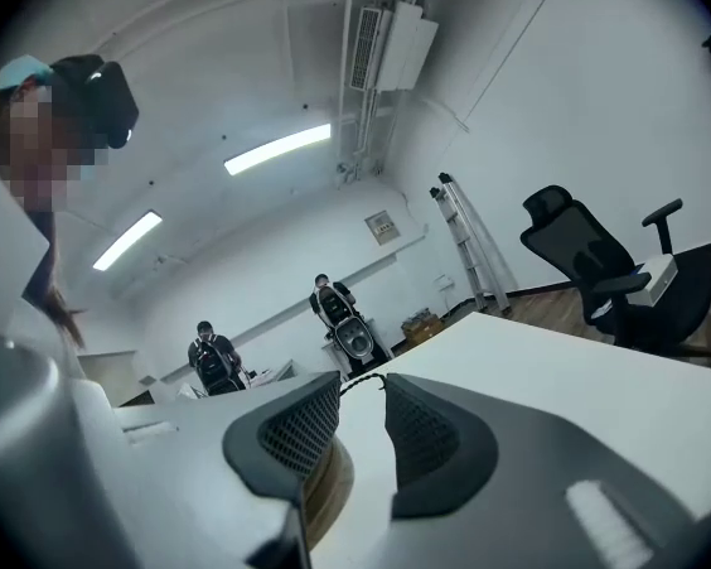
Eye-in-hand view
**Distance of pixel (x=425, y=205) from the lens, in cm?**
266.7 cm

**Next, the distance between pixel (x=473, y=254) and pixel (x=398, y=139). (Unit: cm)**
196.4 cm

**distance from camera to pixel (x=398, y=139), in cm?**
234.8 cm

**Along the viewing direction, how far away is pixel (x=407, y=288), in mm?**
2893 mm

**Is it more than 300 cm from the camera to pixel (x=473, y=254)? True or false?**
False

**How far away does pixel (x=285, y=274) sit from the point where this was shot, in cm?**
272.0 cm

